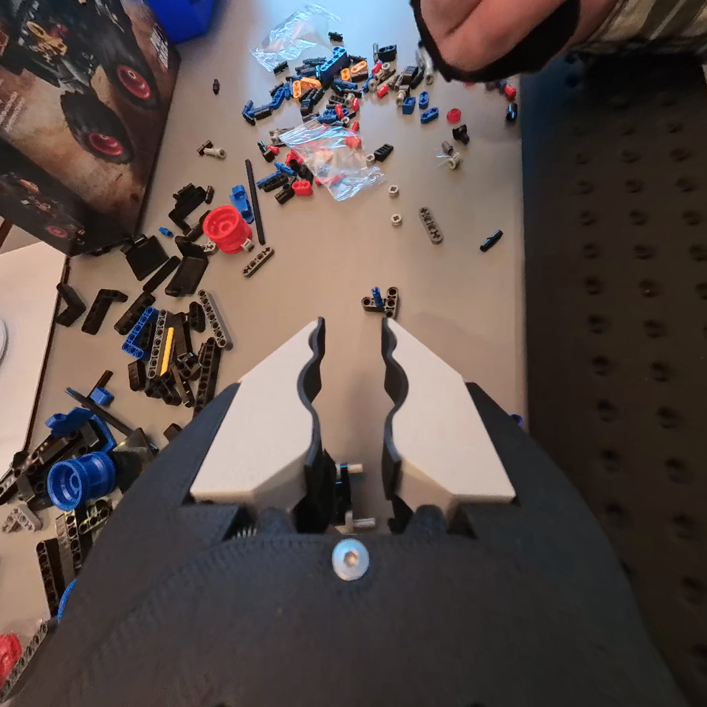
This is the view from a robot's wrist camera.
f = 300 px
Is the point at (253,523) less than 20 cm out from the lens? True or false?
=> true
what depth is the point at (705,702) at
Report lengths in centimetres.
=> 10.4 cm
How far back from the lens is the point at (651,158), in centimetres?
=> 16.9 cm
